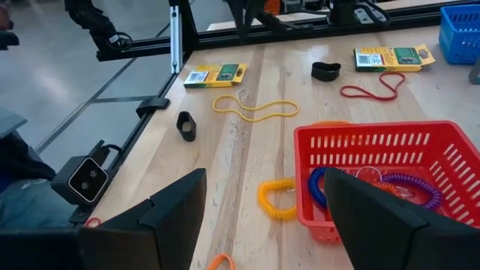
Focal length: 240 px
[request] Which horizontal direction does the red basket at (425, 150) take toward the white label at (197, 76) in this image, right or left?
[reply] left
[request] Where the white label at (197, 76) currently is, that's where the blue basket at (459, 38) should go; what's the move in the camera's left/right, up/down and forward/back directions? Measure in inches.
[reply] left: 17 / down: 1 / forward: 5
[request] If you start at the white label at (197, 76) and move toward the red basket at (425, 150) in the picture, do you go down or up?
[reply] down
